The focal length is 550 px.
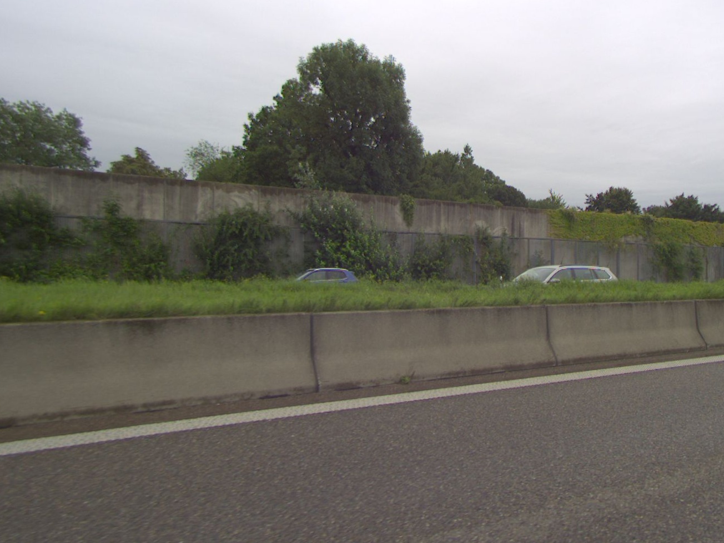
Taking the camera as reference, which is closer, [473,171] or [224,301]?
[224,301]

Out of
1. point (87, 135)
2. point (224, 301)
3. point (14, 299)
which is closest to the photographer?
point (14, 299)

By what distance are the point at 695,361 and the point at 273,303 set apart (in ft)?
19.3

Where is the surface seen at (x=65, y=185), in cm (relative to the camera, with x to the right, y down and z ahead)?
(-1443, -406, 2855)

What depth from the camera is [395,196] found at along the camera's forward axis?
36.3 meters

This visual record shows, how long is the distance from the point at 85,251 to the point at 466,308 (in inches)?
1009

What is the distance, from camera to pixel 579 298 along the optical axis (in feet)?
26.4

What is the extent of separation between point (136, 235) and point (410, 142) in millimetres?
21340

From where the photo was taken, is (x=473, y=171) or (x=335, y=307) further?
(x=473, y=171)

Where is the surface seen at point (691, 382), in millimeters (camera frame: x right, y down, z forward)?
(3903, 1267, 6119)

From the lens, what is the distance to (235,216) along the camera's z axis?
30.6 metres

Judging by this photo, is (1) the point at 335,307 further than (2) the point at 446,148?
No

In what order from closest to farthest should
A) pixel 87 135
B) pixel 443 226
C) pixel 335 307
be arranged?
pixel 335 307
pixel 443 226
pixel 87 135

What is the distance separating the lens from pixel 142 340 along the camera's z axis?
5.56m

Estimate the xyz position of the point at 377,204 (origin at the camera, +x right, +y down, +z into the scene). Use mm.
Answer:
(1088, -4209, 35726)

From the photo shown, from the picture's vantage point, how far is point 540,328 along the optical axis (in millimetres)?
7591

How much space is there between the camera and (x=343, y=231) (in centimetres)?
3328

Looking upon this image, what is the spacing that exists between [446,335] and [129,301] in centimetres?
365

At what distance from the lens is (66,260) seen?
28.2 m

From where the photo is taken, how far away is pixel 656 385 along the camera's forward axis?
20.0 ft

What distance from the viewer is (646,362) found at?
740 centimetres

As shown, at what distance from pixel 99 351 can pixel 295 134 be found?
42.2 meters

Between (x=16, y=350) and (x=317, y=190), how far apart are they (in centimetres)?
2920
